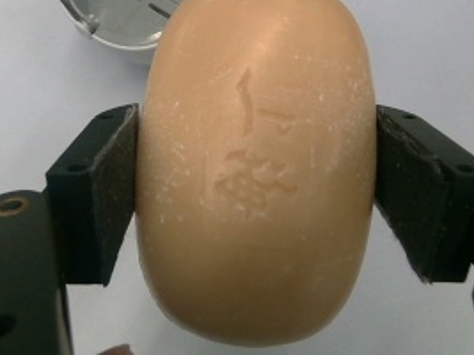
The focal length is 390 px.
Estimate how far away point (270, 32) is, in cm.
8.2
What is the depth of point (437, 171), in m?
0.073
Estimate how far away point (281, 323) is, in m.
0.081
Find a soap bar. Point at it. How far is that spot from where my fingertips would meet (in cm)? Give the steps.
Where the fingertips would meet: at (246, 125), depth ≈ 10.8 cm
Soap bar: at (256, 178), depth ≈ 7.7 cm
Forward = object depth - fingertip depth = 7.7 - 10.8 = -3.1 cm
Right of the fingertips ≈ 0.1 cm
Down from the fingertips ≈ 1.2 cm
Distance = √(forward² + right² + down²) = √((-3.1)² + 0.1² + 1.2²) = 3.3 cm
